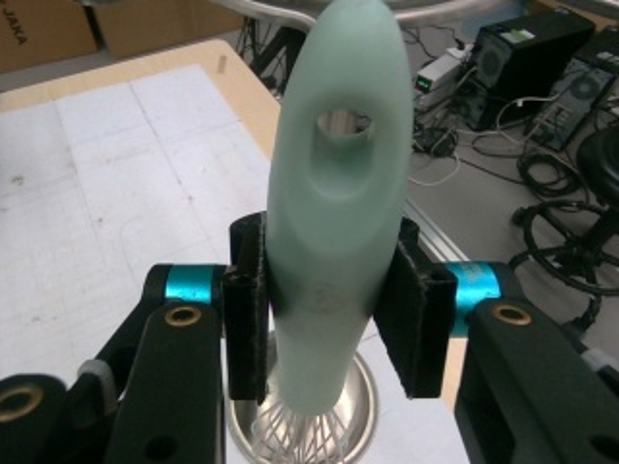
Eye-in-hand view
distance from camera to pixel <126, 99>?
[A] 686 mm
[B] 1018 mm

A

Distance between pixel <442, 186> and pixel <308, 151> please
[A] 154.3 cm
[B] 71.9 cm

A

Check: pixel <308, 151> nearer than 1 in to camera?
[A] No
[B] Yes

A

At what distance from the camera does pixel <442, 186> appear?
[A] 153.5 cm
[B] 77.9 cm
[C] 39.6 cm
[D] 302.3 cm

A

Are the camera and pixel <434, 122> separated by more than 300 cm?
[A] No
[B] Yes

A

